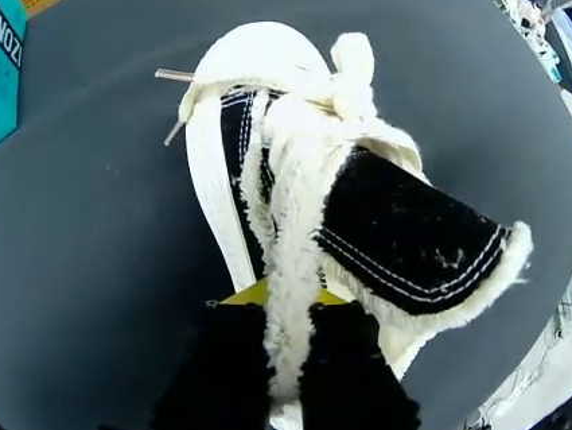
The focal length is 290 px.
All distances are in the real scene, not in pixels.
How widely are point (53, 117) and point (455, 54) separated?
1.560 ft

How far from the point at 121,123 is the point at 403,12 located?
1.178 feet

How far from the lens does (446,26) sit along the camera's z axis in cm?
29.1

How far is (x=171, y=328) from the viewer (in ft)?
0.611

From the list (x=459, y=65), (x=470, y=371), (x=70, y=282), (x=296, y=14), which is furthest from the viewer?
(x=459, y=65)

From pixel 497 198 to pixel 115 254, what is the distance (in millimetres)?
365

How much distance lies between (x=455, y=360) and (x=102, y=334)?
0.999 feet

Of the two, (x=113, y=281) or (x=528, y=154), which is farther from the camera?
(x=528, y=154)

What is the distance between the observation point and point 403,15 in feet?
0.915

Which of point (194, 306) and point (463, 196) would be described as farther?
point (463, 196)

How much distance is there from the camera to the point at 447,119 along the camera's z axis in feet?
0.831

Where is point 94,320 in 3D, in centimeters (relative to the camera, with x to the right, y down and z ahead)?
(-14.8, 8.9, 17.7)

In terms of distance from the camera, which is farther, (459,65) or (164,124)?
(459,65)

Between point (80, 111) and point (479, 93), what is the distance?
17.66 inches

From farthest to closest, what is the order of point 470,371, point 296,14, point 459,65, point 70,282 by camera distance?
point 459,65, point 296,14, point 470,371, point 70,282

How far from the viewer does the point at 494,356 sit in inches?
8.48

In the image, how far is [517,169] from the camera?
26.1cm

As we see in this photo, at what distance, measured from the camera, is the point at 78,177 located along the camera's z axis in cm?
19.3

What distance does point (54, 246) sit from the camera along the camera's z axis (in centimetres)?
18.0

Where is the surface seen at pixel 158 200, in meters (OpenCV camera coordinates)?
(-0.097, -0.009, 0.201)

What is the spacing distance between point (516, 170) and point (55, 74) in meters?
0.542

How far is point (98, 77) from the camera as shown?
209mm

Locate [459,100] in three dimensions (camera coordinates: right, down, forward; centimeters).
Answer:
(20.1, -12.4, 26.3)
